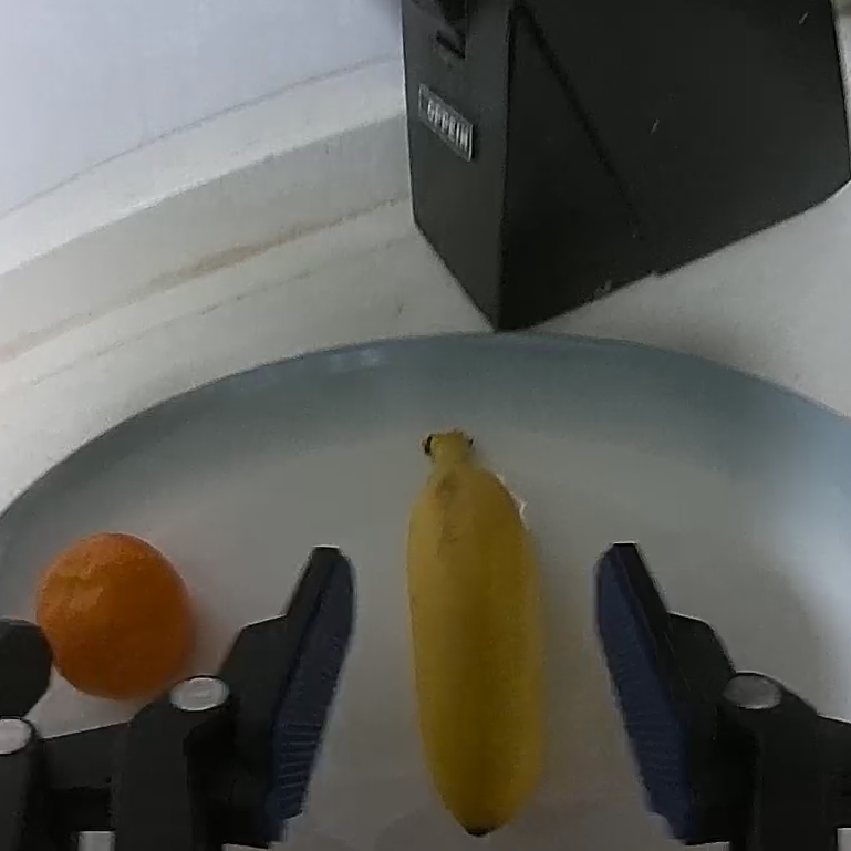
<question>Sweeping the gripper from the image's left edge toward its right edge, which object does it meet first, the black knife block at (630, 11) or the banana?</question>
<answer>the banana</answer>
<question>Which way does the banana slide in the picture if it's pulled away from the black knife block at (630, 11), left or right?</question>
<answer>left</answer>
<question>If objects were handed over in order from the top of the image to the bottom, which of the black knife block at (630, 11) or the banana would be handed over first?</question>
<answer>the black knife block</answer>
